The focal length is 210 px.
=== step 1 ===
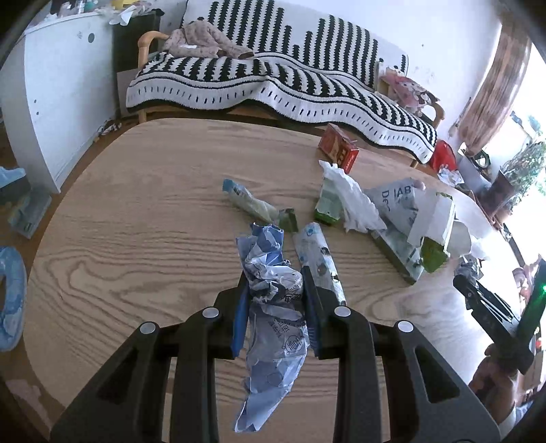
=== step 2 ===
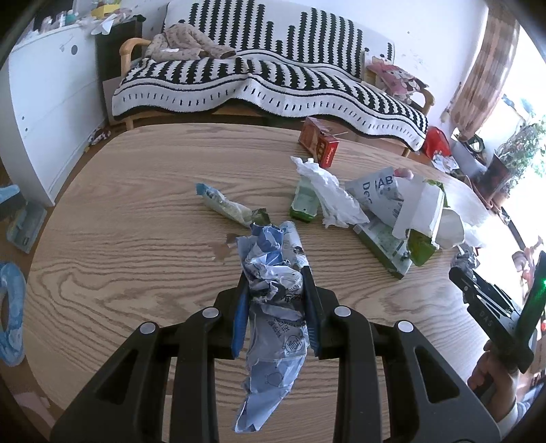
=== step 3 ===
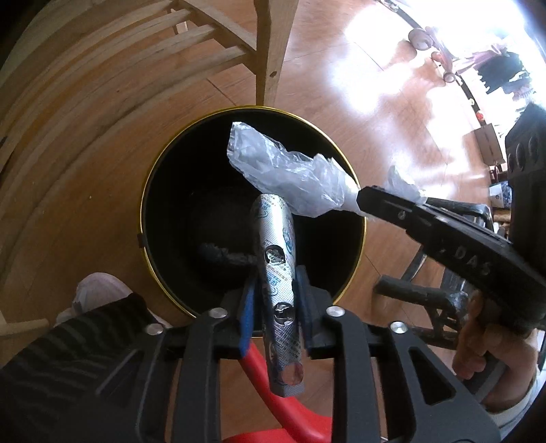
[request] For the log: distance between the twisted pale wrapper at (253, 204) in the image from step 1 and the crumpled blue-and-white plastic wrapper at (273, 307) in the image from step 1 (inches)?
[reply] 6.2 inches
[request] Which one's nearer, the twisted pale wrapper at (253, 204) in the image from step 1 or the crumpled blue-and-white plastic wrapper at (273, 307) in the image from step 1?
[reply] The crumpled blue-and-white plastic wrapper
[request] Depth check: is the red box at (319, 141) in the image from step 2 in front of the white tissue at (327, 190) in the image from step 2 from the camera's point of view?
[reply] No
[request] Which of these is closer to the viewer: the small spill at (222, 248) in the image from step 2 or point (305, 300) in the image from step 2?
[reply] Point (305, 300) in the image from step 2
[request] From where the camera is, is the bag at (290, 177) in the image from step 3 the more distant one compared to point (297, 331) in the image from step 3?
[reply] Yes
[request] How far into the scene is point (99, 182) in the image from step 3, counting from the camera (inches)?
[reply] 14.6 inches
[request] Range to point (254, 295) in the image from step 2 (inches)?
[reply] 4.0 inches
